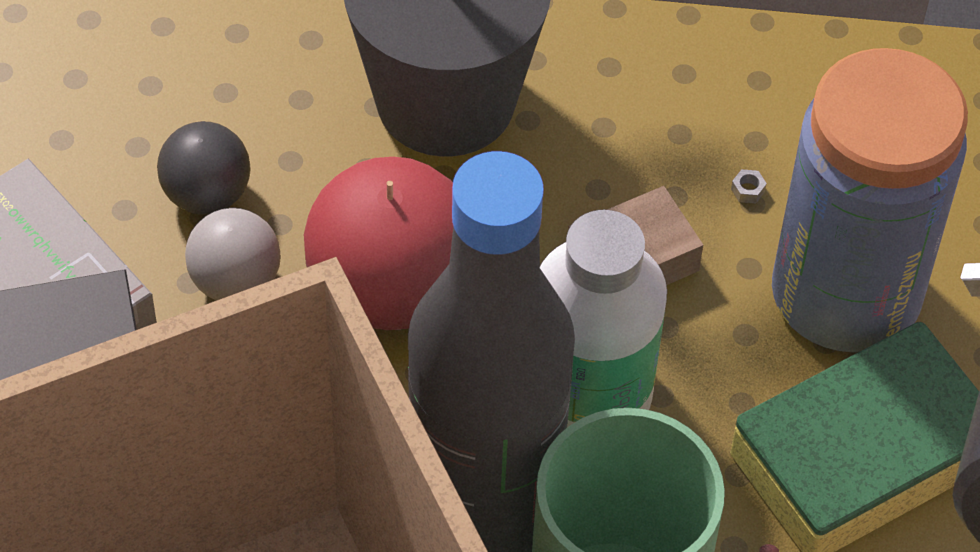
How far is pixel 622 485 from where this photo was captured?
103.5cm

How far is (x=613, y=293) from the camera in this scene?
1.03 meters

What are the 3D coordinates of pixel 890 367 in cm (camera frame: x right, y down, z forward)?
(16.3, 3.7, 109.4)

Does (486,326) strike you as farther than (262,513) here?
No

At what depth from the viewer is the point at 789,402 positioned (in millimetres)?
1083

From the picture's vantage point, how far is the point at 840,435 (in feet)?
3.53

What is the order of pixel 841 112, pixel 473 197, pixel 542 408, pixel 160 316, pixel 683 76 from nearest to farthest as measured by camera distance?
pixel 473 197 < pixel 542 408 < pixel 841 112 < pixel 160 316 < pixel 683 76

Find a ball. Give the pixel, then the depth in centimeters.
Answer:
(203, 167), 113.2 centimeters

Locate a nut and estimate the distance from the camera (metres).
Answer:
[749, 178], 1.176 metres

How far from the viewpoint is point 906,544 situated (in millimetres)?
1083

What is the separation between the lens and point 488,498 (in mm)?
1009

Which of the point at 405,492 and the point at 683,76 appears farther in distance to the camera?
the point at 683,76

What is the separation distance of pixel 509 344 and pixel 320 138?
276 mm

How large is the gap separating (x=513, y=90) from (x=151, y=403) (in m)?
0.27

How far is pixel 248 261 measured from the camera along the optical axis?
111.0cm

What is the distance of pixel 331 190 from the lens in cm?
110.2

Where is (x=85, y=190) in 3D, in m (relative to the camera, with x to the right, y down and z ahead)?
(-0.176, -0.037, 1.169)

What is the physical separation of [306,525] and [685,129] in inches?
10.12

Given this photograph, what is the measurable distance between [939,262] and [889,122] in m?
0.14
